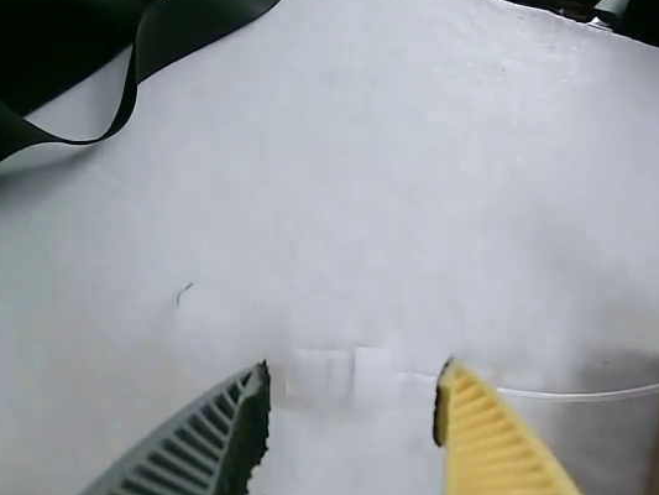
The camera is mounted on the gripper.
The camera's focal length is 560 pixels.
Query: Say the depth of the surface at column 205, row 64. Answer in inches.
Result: 11.8 inches
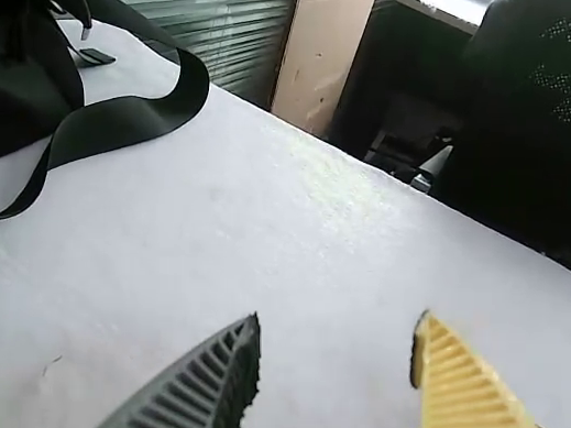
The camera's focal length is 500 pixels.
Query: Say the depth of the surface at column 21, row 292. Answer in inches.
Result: 8.8 inches
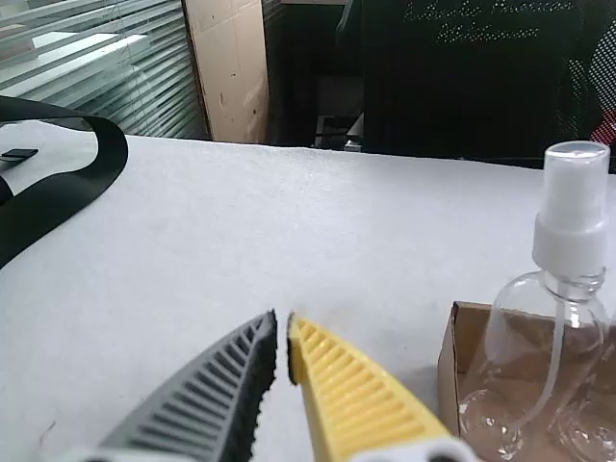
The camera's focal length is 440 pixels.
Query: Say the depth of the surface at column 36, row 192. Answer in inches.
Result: 12.7 inches
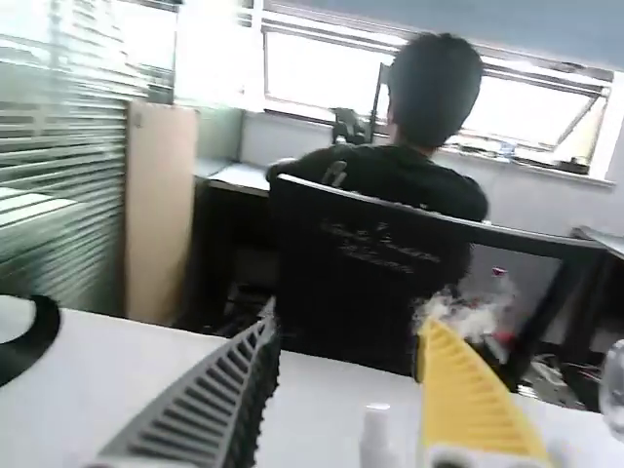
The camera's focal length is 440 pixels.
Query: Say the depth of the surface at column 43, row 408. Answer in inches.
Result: 14.0 inches
